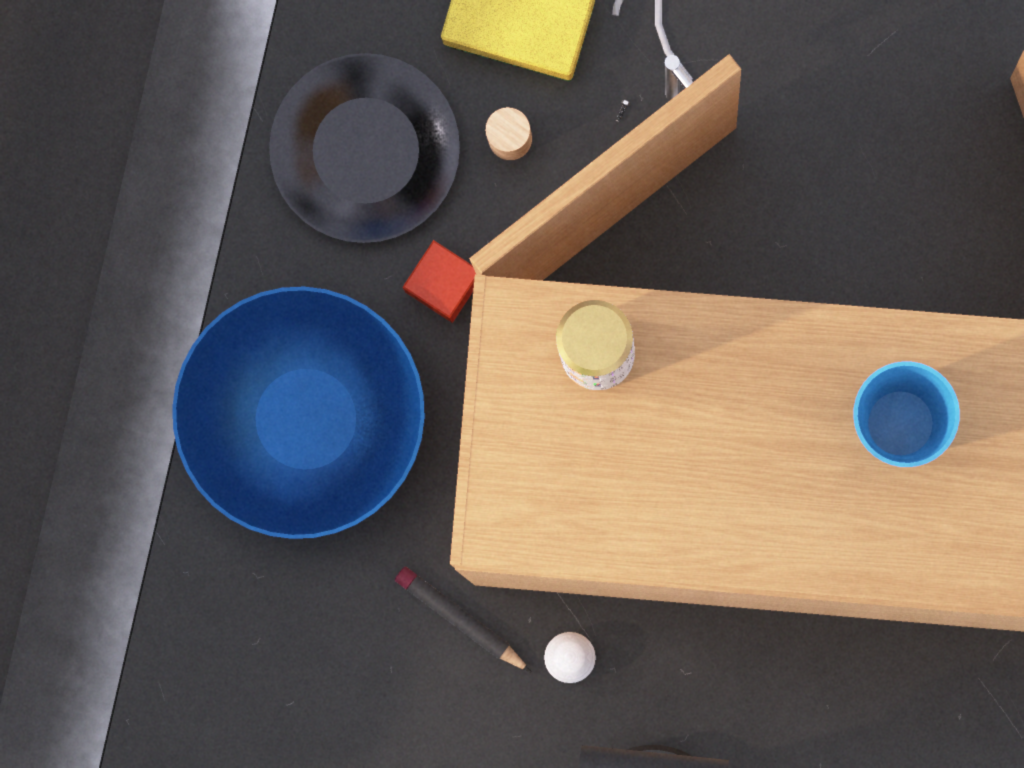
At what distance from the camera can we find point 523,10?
365.7 cm

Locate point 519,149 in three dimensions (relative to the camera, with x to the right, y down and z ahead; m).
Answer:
(0.006, -0.183, 3.640)

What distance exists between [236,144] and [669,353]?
1.25 meters

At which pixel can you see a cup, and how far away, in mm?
(906,414), 3331 mm

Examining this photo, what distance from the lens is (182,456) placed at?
360.0 cm

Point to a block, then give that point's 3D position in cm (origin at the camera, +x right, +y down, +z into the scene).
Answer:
(441, 281), at (-5.5, -8.0, 363.6)

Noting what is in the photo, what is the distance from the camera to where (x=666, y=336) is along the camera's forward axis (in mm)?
3345

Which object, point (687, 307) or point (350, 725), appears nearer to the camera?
point (687, 307)

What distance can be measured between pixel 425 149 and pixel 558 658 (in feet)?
1.37

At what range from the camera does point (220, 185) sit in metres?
4.51

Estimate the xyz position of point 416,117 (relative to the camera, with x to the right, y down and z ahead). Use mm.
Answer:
(-76, -211, 3685)

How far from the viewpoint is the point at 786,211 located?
3.67 meters

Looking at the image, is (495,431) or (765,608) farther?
(765,608)

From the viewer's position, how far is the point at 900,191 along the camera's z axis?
3.67 m

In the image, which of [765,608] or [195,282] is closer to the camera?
[765,608]

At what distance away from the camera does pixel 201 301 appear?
14.774 ft

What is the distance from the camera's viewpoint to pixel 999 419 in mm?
3332

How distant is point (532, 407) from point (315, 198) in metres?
0.41

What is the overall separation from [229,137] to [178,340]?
20.3 cm
